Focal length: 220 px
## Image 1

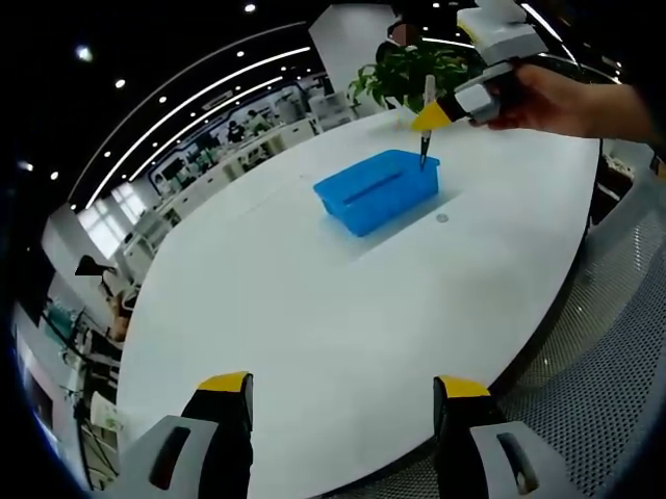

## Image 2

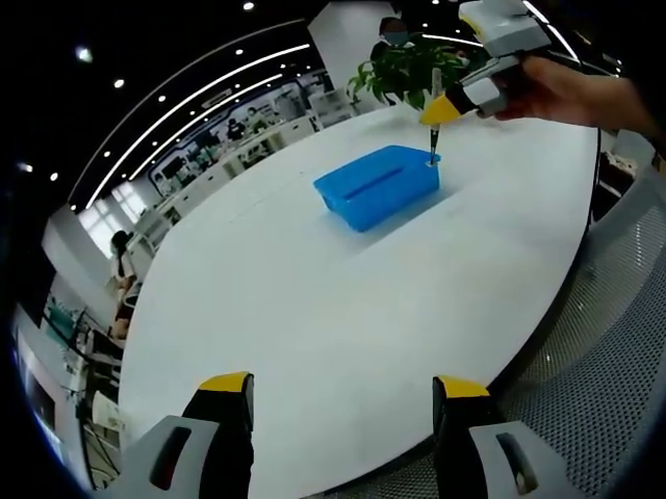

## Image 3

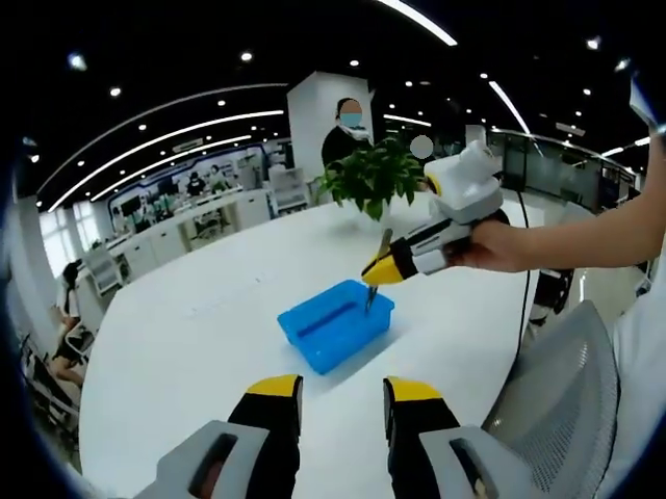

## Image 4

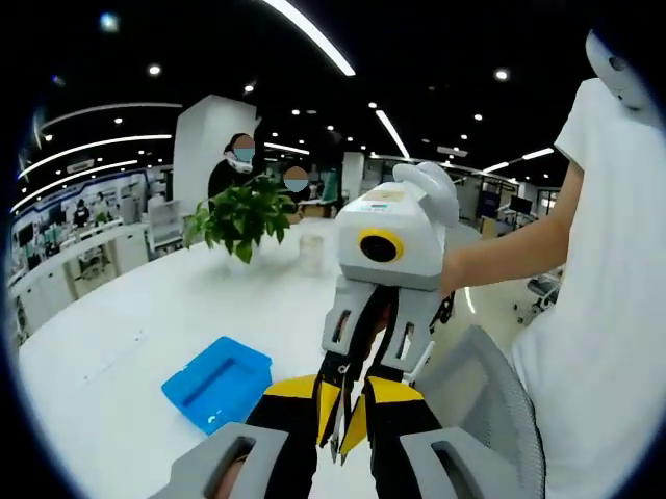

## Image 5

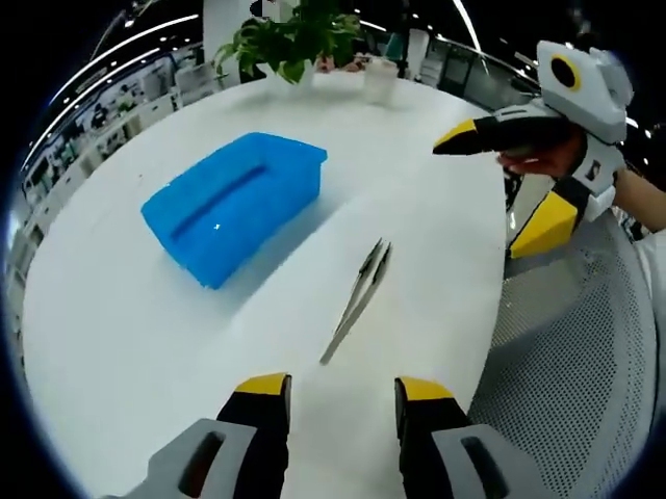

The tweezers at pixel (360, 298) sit 0.17m from the camera.
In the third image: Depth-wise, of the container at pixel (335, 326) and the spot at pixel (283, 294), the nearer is the container at pixel (335, 326).
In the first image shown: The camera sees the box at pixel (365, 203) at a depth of 0.25m.
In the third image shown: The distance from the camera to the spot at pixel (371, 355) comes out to 0.33m.
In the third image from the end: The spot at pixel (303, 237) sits 0.81m from the camera.
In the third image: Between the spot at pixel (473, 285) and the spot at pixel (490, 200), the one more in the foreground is the spot at pixel (490, 200).
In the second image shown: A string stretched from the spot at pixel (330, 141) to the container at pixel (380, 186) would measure 0.59m.
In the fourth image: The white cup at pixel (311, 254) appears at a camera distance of 0.69m.
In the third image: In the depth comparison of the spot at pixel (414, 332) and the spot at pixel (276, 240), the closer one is the spot at pixel (414, 332).
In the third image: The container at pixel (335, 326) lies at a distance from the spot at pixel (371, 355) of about 0.09m.
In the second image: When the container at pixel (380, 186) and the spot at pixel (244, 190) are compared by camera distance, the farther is the spot at pixel (244, 190).
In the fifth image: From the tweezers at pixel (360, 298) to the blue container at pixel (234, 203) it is 0.17m.
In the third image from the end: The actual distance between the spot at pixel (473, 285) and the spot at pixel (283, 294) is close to 0.44m.
